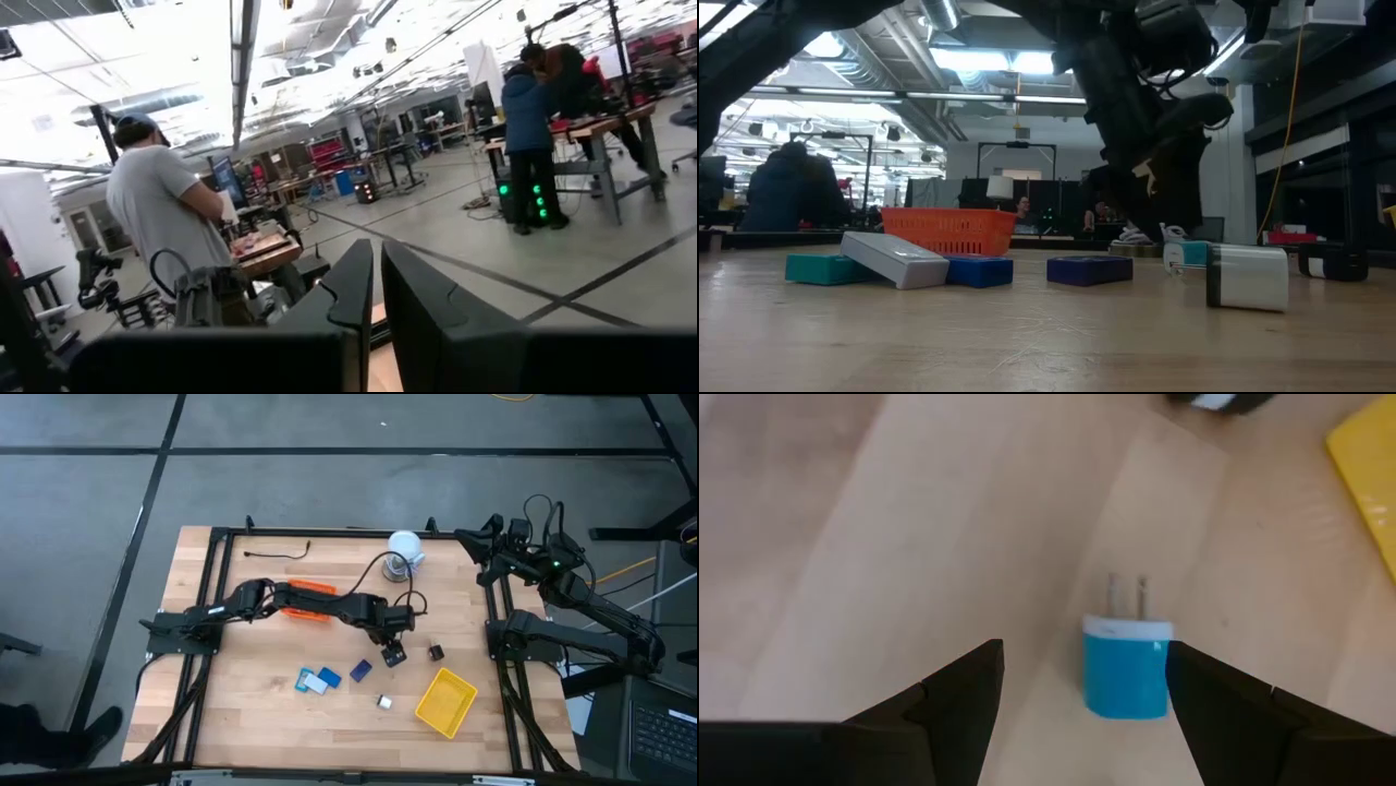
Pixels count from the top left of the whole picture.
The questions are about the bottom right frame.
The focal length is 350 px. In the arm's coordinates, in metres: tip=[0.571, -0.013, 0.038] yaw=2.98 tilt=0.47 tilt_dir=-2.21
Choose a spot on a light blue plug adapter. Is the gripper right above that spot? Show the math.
Light blue plug adapter: at (1127, 669)
Where the gripper would land: (1055, 645)
Gap right in the picture ≈ 0.018 m
Gap up in the picture ≈ -0.006 m
Picture right, in the arm's axes = (cos(yaw), sin(yaw)) = (cos(2.98), sin(2.98)) = (-0.987, 0.161)
Picture up, in the arm's axes = (-sin(yaw), cos(yaw)) = (-0.161, -0.987)
Move = gap right × picture right + gap up × picture up = 0.018 × (-0.987, 0.161) + (-0.006) × (-0.161, -0.987) = (-0.017, 0.009) m
Target = tip + move = (0.571, -0.013) + (-0.017, 0.009) = (0.554, -0.004) m
Distance to move = √((-0.017)² + 0.009²) = 0.019 m
Lined up (within 0.02 m)? 0.019 < 0.02, so yes
